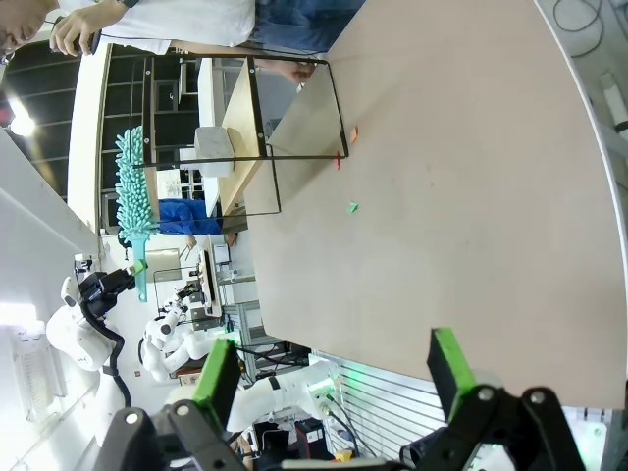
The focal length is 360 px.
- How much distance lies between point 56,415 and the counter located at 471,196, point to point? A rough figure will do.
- ~3.6m
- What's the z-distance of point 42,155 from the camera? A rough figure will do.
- ~4.1m
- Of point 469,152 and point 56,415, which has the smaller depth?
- point 469,152
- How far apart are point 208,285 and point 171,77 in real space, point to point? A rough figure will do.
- ~3.7m
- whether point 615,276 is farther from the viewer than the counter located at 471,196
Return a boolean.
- false
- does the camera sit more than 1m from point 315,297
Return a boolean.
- false
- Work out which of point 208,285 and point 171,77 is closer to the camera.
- point 208,285
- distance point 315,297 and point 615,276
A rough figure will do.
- ~0.7m
